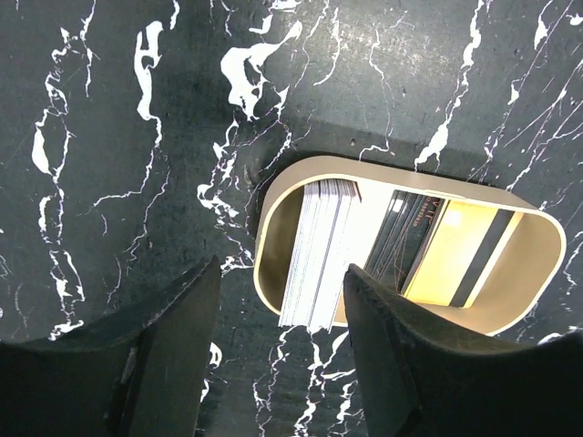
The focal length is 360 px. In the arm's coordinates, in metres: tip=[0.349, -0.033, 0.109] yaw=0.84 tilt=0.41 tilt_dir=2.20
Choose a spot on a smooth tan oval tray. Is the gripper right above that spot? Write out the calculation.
Smooth tan oval tray: pixel (531, 259)
Spot straight below the gripper: (273, 209)
Gap right in the picture: about 0.172 m
Gap up in the picture: about -0.045 m
Picture right, in the arm's axes = (cos(yaw), sin(yaw)) = (cos(0.84), sin(0.84)) = (0.667, 0.745)
Picture up, in the arm's axes = (-sin(yaw), cos(yaw)) = (-0.745, 0.667)
Move = gap right * picture right + gap up * picture up = 0.172 * (0.667, 0.745) + (-0.045) * (-0.745, 0.667) = (0.148, 0.098) m
New position = tip + move = (0.349, -0.033) + (0.148, 0.098) = (0.497, 0.065) m
Length of the move = sqrt(0.148^2 + 0.098^2) = 0.178 m
Lined up (within 0.02 m)? 0.178 >= 0.02, so no
